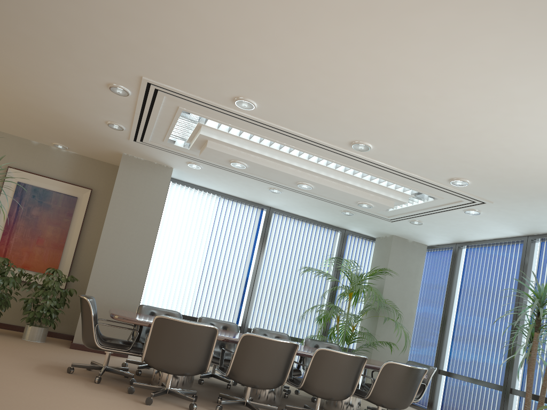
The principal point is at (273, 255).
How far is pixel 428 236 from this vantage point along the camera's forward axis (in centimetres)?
842

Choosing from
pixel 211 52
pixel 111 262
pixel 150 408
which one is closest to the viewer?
pixel 211 52

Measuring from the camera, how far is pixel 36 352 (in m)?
6.01

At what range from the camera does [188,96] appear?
4718 millimetres

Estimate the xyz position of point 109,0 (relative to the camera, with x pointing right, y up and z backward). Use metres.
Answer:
(-1.19, 1.85, -3.42)

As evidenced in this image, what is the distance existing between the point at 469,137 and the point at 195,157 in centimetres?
373

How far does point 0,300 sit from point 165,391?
11.5 feet

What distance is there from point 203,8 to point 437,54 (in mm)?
1650

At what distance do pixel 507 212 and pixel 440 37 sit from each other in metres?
3.82

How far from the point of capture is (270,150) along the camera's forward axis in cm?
574

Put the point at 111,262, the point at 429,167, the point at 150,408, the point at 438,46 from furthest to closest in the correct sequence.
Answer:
the point at 111,262
the point at 429,167
the point at 150,408
the point at 438,46

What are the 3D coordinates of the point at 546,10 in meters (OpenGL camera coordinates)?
(1.53, 1.37, -2.65)

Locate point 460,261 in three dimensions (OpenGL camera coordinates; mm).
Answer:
(3344, -111, -8414)

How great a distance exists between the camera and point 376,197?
20.9 feet

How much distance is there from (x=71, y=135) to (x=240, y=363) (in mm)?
4464

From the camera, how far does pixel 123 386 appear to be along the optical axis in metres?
5.05

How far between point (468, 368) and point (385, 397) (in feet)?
10.0

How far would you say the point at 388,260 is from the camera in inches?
348

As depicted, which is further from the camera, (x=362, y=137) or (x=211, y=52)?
(x=362, y=137)

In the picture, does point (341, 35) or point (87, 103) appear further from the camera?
point (87, 103)

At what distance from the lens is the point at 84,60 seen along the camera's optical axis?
175 inches

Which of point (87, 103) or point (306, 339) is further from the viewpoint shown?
point (306, 339)

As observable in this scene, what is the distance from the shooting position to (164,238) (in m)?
8.17
